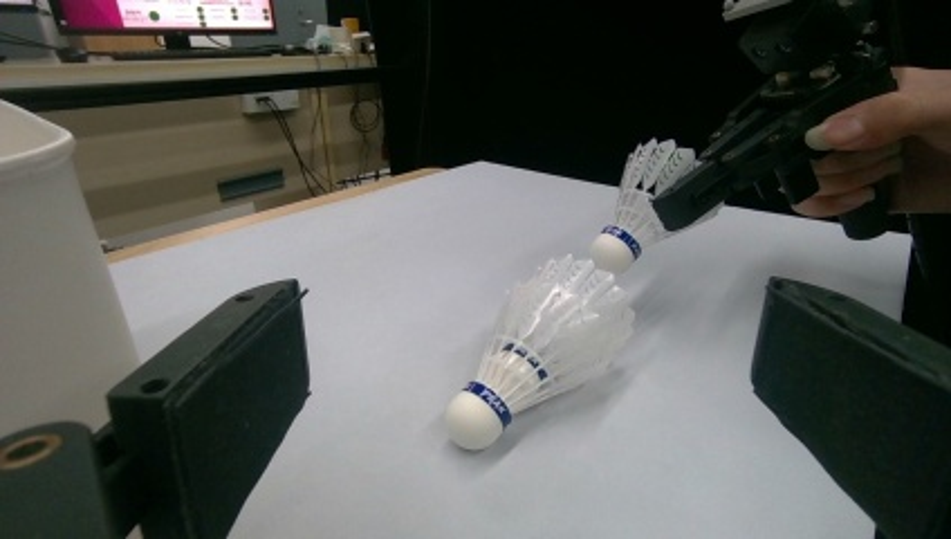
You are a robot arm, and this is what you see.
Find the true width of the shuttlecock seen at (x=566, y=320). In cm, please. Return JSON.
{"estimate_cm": 5}

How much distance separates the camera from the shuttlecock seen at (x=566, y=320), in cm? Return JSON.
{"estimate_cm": 24}

